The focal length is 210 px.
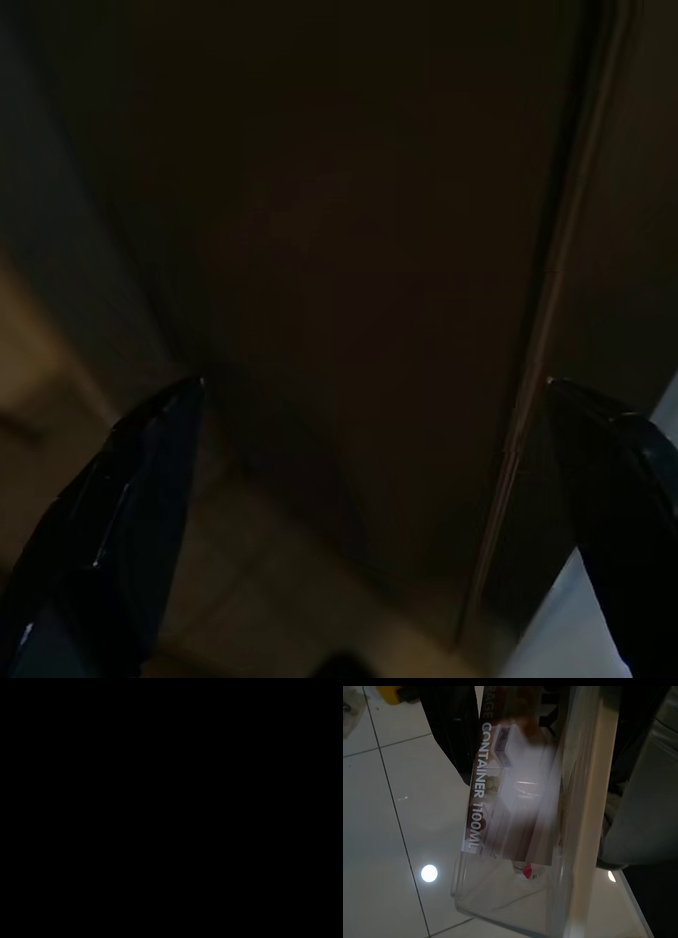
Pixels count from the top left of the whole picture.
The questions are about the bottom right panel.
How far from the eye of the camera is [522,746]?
0.281ft

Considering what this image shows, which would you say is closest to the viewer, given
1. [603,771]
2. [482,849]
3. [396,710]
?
[603,771]

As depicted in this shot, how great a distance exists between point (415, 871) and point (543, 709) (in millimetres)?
766

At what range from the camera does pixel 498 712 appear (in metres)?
0.086

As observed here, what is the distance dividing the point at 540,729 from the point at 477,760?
2.9cm

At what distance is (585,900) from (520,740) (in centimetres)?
6.2

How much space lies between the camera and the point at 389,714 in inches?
34.11

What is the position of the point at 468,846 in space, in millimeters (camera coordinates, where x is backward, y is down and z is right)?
(-98, 17, -20)

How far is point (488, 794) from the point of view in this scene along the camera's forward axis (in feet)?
0.296

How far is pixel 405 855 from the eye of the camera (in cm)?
74.2

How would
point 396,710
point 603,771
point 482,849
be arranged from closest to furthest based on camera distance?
point 603,771 < point 482,849 < point 396,710

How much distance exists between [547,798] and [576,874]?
0.032m

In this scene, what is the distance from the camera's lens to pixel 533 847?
9.1 cm

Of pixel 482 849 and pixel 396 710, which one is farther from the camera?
pixel 396 710

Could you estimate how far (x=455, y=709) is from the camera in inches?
2.83

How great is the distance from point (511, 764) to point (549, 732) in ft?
0.064

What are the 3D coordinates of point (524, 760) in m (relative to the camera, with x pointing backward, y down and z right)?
(-0.086, -0.020, 0.006)

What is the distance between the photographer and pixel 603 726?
66 mm

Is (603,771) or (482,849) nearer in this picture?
(603,771)

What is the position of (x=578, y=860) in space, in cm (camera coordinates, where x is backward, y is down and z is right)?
(-6.7, 1.6, 2.2)

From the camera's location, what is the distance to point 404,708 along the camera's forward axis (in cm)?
87.1

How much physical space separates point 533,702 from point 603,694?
0.090 ft
